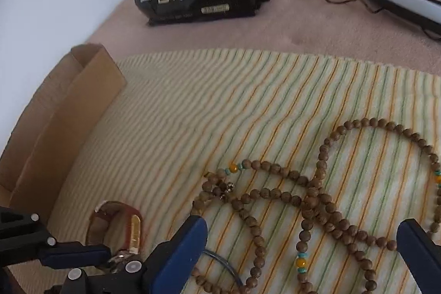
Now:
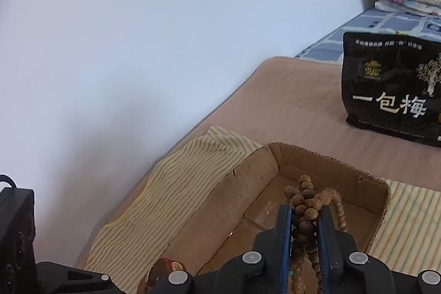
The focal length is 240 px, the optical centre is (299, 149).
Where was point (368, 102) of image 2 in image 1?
[150, 1]
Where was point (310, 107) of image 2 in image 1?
[131, 23]
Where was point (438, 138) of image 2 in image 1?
[202, 10]
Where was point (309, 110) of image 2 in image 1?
[129, 25]
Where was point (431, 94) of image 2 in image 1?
out of view
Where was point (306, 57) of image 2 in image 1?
out of view
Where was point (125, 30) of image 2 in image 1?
out of view
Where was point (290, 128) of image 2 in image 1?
[110, 42]
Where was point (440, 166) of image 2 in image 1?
[198, 33]
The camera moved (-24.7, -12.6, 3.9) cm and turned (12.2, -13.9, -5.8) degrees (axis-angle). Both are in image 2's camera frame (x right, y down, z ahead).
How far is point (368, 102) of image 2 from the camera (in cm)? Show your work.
In image 1: (150, 1)
Lens distortion: too large to triangulate
Estimated depth: about 34.2 cm
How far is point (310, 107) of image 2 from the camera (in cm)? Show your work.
In image 1: (131, 23)
Lens distortion: too large to triangulate
Estimated depth: about 44.4 cm
